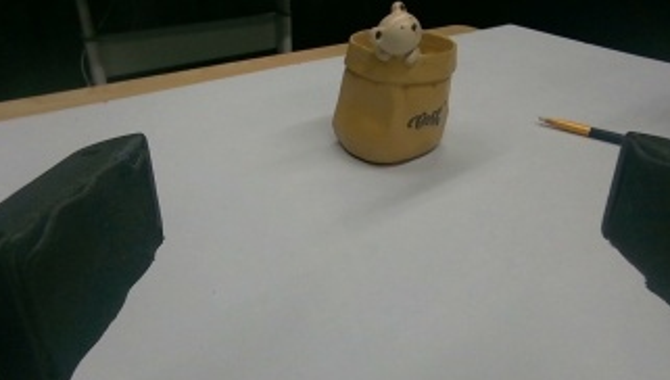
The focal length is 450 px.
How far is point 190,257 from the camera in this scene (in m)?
0.237

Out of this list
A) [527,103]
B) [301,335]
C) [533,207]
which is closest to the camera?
[301,335]

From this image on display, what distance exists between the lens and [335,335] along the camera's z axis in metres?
0.199

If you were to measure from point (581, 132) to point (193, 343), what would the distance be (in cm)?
33.6

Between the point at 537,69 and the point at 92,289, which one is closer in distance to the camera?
the point at 92,289

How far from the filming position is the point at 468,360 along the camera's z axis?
0.189 metres

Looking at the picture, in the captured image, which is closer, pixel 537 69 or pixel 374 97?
pixel 374 97

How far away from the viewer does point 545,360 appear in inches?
7.44

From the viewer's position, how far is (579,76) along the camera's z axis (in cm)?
49.5

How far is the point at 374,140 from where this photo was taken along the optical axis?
307 mm

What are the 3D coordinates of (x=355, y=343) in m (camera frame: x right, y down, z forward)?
(0.009, 0.065, 0.195)

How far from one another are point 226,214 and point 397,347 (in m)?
0.128

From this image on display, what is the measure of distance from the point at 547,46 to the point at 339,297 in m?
0.537

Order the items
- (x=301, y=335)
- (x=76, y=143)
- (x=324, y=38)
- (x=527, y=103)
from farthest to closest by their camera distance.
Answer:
(x=324, y=38)
(x=527, y=103)
(x=76, y=143)
(x=301, y=335)

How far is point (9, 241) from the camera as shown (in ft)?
0.170

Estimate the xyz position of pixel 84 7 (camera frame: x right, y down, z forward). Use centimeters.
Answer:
(-79.3, -57.9, 142.6)

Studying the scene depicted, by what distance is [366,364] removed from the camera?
18.7 centimetres

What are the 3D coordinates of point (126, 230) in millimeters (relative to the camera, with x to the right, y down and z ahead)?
(-34, 7, 76)

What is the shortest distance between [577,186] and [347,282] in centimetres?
18.2

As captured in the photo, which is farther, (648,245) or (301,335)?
(301,335)

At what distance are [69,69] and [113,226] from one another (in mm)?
2075

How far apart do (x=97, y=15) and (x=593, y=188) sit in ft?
6.434

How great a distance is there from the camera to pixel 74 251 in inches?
2.47
